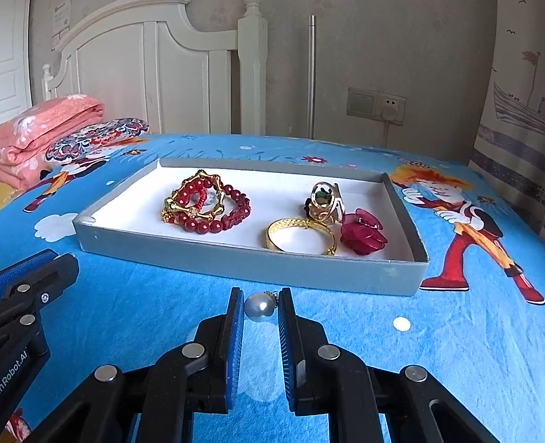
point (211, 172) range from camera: 0.341 metres
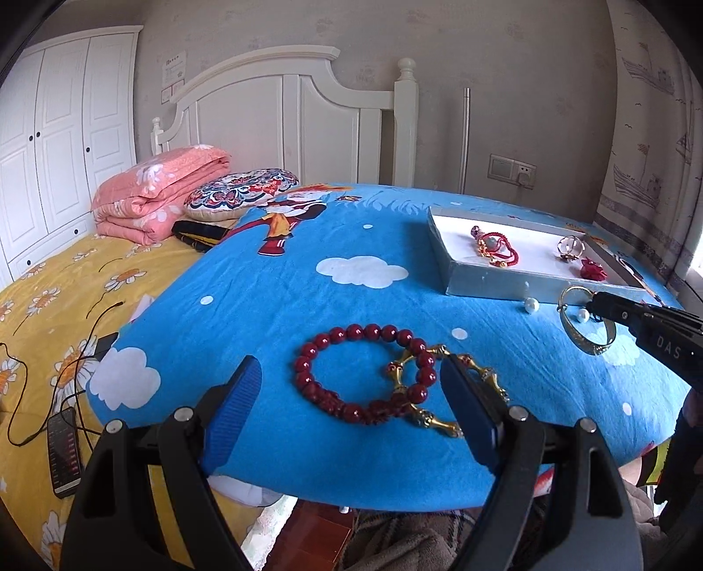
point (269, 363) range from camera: 0.166 metres
